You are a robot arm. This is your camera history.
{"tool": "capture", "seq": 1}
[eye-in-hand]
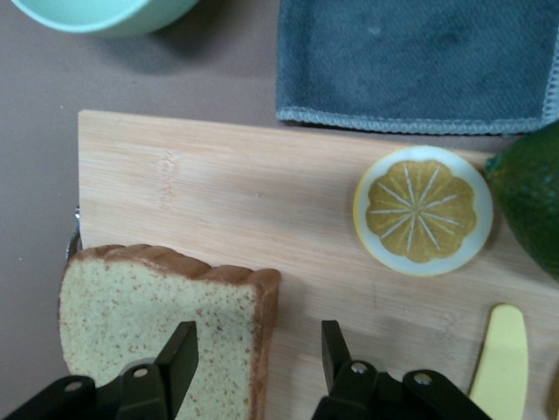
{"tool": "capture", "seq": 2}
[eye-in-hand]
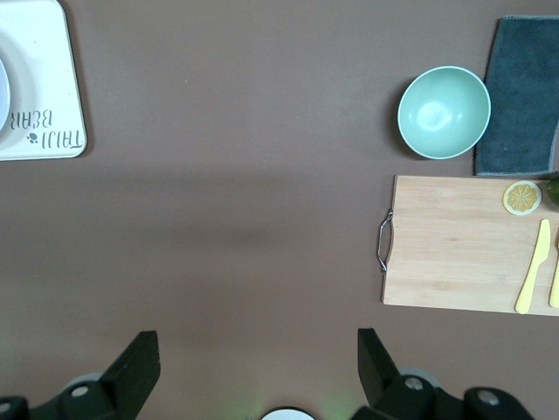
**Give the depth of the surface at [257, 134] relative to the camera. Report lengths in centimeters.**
58.0 cm

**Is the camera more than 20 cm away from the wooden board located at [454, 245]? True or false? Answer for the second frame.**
true

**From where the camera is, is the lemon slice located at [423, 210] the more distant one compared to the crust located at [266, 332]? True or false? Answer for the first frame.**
false

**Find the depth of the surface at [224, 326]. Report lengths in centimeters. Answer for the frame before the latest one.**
17.9 cm

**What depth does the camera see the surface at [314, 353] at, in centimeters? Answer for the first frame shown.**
18.4 cm

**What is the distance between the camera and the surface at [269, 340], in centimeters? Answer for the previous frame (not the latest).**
18.7 cm

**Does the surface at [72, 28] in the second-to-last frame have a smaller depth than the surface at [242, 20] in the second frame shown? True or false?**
true

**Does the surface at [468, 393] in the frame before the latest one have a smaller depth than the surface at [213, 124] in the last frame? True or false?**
true

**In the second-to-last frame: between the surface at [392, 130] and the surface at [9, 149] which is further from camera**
the surface at [9, 149]

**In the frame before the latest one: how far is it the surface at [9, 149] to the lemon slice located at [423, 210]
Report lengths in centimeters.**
29.0 cm

